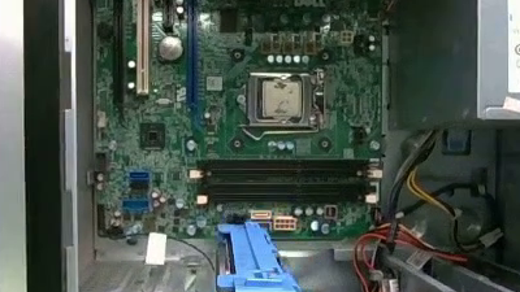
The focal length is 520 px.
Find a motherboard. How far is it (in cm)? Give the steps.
Position in the image: (241, 83)
Edges: (95, 92), (381, 95)
Apparent span = sqrt((381 - 95)^2 + (95 - 92)^2) = 286 px
True span: about 24.1 cm
Distance = focal length * true span / apparent span = 520 * 24.1 / 286 = 43.8 cm
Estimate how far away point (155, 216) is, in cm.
43.3
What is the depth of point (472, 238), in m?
0.45
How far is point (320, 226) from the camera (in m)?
0.44
